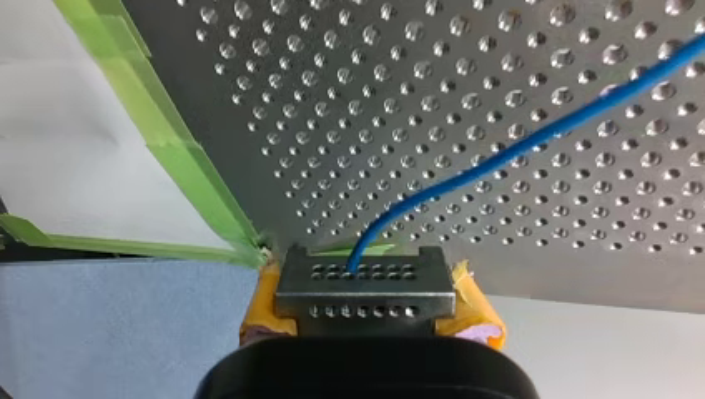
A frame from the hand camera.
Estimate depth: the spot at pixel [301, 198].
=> Roughly 34.7 centimeters from the viewpoint.
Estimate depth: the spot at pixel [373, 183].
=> Roughly 31.4 centimeters from the viewpoint.
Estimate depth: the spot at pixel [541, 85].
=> Roughly 22.9 centimeters from the viewpoint.
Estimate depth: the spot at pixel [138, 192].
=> Roughly 40.0 centimeters from the viewpoint.
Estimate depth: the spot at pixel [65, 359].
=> Roughly 62.1 centimeters from the viewpoint.
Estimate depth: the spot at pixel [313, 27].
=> Roughly 23.7 centimeters from the viewpoint.
